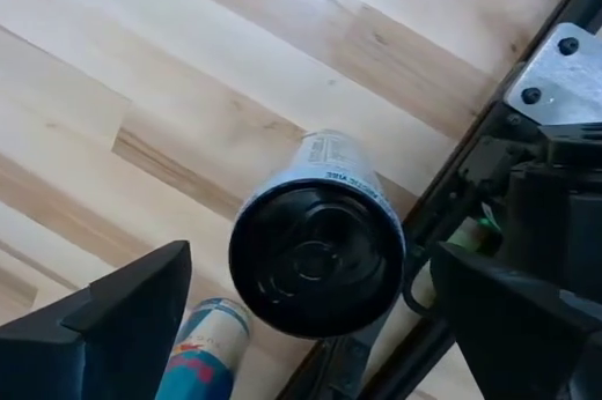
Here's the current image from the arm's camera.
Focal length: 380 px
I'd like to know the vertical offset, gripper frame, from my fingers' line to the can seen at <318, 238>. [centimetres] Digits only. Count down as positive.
-0.3
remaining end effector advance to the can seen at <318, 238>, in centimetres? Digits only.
0.6
